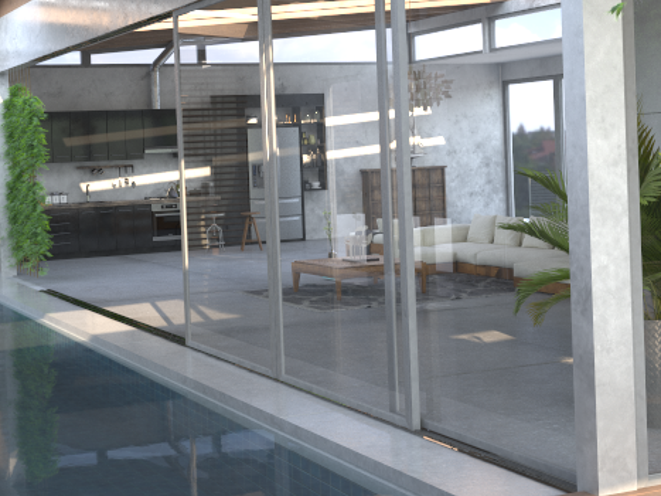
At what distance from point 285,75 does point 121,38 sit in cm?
1051

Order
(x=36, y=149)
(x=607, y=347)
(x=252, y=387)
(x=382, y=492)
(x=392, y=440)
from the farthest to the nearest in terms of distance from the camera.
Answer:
(x=36, y=149) → (x=252, y=387) → (x=392, y=440) → (x=382, y=492) → (x=607, y=347)

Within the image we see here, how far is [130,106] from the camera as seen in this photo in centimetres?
2018

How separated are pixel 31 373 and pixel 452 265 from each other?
419 cm

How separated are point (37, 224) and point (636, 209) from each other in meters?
11.1

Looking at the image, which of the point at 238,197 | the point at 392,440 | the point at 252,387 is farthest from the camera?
the point at 238,197

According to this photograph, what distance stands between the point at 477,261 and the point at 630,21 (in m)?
1.51

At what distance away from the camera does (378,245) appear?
7202 mm

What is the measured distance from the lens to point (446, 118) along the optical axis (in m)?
6.61

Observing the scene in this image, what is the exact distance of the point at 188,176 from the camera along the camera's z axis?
9967 millimetres

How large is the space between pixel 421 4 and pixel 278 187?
2.07m

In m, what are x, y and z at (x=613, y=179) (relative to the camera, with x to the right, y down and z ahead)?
(1.22, -0.30, 5.51)

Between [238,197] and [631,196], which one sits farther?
[238,197]

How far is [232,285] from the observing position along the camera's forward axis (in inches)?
365

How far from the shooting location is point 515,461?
626 centimetres

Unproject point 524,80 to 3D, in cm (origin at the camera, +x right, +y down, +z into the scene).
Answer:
(92, -80, 597)

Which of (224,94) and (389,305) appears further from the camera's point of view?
(224,94)

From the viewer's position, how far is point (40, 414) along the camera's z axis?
8.03 metres

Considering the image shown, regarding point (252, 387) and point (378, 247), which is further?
point (252, 387)

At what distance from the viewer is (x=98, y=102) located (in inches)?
785

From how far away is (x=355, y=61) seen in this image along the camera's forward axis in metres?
7.29

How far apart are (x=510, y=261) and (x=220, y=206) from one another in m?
3.65

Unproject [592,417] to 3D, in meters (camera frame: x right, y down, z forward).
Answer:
(1.13, 0.73, 5.56)
